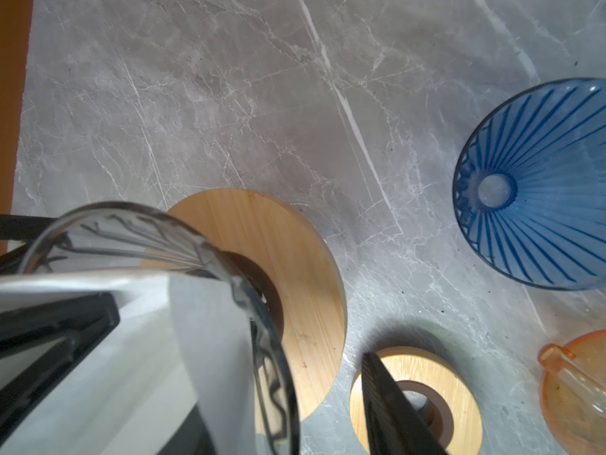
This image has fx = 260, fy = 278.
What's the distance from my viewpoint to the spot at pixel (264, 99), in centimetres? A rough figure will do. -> I'd estimate 24 centimetres.
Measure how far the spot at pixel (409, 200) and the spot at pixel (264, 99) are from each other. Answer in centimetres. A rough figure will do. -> My estimate is 16 centimetres.
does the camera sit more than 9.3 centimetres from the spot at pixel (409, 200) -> Yes.
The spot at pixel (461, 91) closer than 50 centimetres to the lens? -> Yes.
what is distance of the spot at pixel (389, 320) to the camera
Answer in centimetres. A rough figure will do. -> About 23 centimetres.
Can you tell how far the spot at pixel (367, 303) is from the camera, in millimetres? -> It's about 233 millimetres away.
